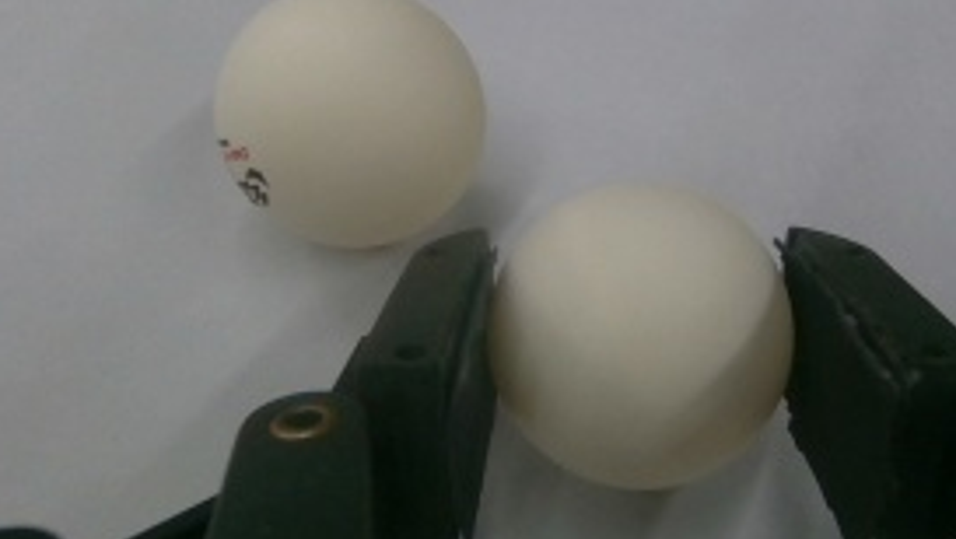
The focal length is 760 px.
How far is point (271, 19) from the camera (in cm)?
10.5
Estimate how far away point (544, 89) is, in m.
0.157
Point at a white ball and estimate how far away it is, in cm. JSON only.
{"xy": [639, 337], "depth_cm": 7.4}
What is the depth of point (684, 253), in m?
0.078
